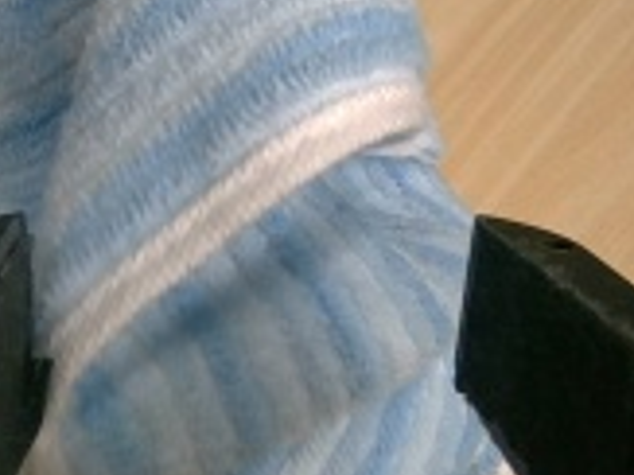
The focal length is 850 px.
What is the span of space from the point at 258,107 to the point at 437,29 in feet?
0.467

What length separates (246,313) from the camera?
123 mm

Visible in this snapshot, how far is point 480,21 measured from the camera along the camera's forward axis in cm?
25.6

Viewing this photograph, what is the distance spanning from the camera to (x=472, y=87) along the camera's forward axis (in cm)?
24.6

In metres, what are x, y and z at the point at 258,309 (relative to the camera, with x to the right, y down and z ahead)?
(-0.009, 0.010, 0.124)

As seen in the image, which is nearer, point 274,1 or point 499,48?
point 274,1

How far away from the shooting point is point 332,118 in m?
0.119

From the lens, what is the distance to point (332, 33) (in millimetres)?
123

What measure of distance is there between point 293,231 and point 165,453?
0.037m

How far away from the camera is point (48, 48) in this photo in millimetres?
136

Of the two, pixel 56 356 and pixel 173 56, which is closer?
pixel 56 356

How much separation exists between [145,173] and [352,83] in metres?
0.033

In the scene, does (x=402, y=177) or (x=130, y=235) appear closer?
(x=130, y=235)

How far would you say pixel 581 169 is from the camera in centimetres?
25.3

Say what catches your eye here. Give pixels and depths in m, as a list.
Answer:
- towel (227,91): 0.118 m

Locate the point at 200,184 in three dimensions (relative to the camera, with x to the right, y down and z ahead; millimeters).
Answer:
(-16, -7, 116)

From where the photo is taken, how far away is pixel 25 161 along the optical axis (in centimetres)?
13.7

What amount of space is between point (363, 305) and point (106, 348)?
0.149 feet
